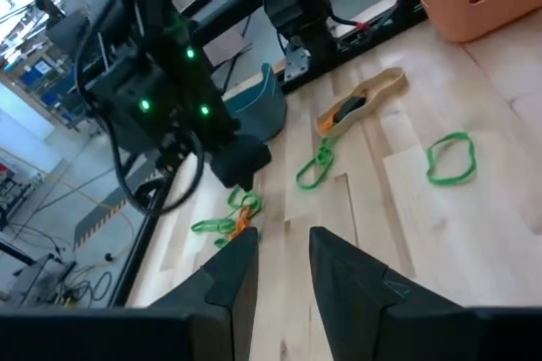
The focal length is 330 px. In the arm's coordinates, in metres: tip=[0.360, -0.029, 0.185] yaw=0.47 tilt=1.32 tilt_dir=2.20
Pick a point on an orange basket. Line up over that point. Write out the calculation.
Orange basket: pixel (465, 19)
Going straight down, the gripper lands: below the image
Offset right in the image ≈ 0.217 m
Offset up in the image ≈ 0.367 m
Image right, in the arm's axes = (cos(yaw), sin(yaw)) = (cos(0.47), sin(0.47)) = (0.892, 0.453)
Image up, in the arm's axes = (-sin(yaw), cos(yaw)) = (-0.453, 0.892)
Move = offset right × image right + offset up × image up = 0.217 × (0.892, 0.453) + 0.367 × (-0.453, 0.892) = (0.027, 0.426) m
New position = tip + move = (0.360, -0.029) + (0.027, 0.426) = (0.387, 0.397) m
Length of the move = √(0.027² + 0.426²) = 0.427 m
Lined up to begin with (within 0.02 m)? 0.427 ≥ 0.02, so no
